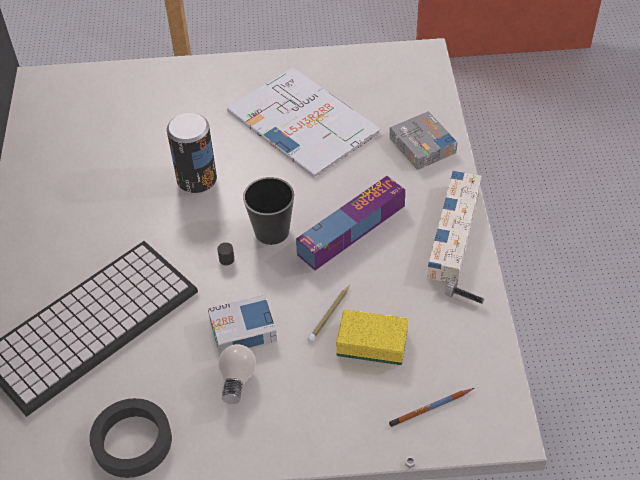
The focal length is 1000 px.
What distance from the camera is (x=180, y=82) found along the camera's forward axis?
1789mm

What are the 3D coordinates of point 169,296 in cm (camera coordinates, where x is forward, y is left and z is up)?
(146.0, 22.0, -8.3)

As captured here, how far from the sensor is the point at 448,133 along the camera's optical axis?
1649mm

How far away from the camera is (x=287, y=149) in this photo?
166.0 cm

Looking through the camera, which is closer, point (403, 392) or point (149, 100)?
point (403, 392)

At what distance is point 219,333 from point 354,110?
515mm

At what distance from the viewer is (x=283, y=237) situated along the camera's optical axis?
60.46 inches

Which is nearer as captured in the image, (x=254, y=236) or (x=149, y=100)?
(x=254, y=236)

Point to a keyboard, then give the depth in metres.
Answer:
[88,325], 1.430 metres

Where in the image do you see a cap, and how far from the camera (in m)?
[226, 253], 1.497 m

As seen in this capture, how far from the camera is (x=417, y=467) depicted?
1.29 meters

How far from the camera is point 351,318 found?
4.616ft

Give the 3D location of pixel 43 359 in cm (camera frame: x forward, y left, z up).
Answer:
(139.8, 38.8, -16.8)

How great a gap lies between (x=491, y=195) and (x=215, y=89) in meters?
0.91

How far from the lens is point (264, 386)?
4.518ft

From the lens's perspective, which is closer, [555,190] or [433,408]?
[433,408]

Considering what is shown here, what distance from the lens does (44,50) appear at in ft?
9.29

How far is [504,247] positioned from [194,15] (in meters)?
1.20

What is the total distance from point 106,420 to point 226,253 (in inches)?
12.40
